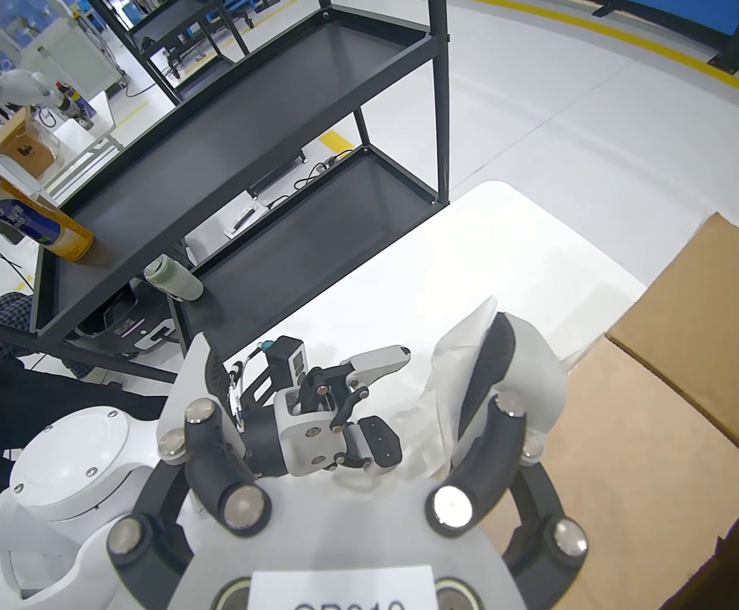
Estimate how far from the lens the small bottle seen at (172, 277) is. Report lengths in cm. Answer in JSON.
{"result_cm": 68}
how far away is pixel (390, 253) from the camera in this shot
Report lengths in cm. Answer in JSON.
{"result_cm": 44}
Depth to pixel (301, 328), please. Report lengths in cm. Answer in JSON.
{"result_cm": 43}
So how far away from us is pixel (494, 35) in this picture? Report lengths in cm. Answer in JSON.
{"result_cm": 159}
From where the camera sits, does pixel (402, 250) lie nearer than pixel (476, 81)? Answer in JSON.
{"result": true}
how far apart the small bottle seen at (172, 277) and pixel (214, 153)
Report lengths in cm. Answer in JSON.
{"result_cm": 37}
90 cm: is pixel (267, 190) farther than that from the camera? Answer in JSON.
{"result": true}
